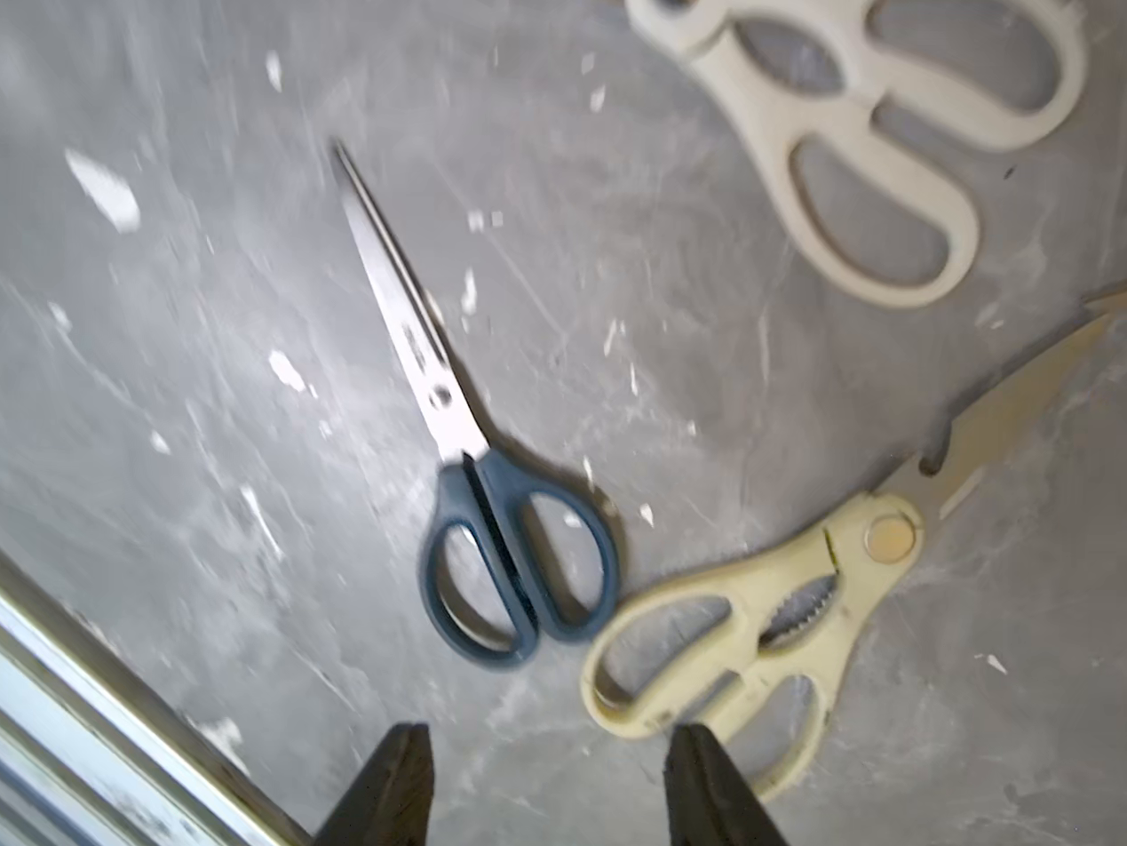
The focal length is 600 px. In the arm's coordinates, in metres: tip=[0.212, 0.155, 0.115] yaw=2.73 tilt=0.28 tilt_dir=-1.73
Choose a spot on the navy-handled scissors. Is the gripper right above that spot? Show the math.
Navy-handled scissors: pixel (502, 545)
Where the gripper would land: (563, 509)
Gap right in the picture ≈ -0.021 m
Gap up in the picture ≈ -0.014 m
Picture right, in the arm's axes = (cos(yaw), sin(yaw)) = (cos(2.73), sin(2.73)) = (-0.916, 0.400)
Picture up, in the arm's axes = (-sin(yaw), cos(yaw)) = (-0.400, -0.916)
Move = gap right * picture right + gap up * picture up = -0.021 * (-0.916, 0.400) + (-0.014) * (-0.400, -0.916) = (0.025, 0.004) m
New position = tip + move = (0.212, 0.155) + (0.025, 0.004) = (0.237, 0.159) m
Distance to move = sqrt(0.025^2 + 0.004^2) = 0.025 m
Lined up (within 0.02 m)? 0.025 >= 0.02, so no
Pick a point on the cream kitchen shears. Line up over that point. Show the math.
Cream kitchen shears: pixel (756, 626)
Where the gripper would land: (563, 509)
Gap right in the picture ≈ 0.064 m
Gap up in the picture ≈ -0.035 m
Picture right, in the arm's axes = (cos(yaw), sin(yaw)) = (cos(2.73), sin(2.73)) = (-0.916, 0.400)
Picture up, in the arm's axes = (-sin(yaw), cos(yaw)) = (-0.400, -0.916)
Move = gap right * picture right + gap up * picture up = 0.064 * (-0.916, 0.400) + (-0.035) * (-0.400, -0.916) = (-0.045, 0.058) m
New position = tip + move = (0.212, 0.155) + (-0.045, 0.058) = (0.167, 0.213) m
Distance to move = sqrt((-0.045)^2 + 0.058^2) = 0.073 m
Already lined up (within 0.02 m)? 0.073 >= 0.02, so no
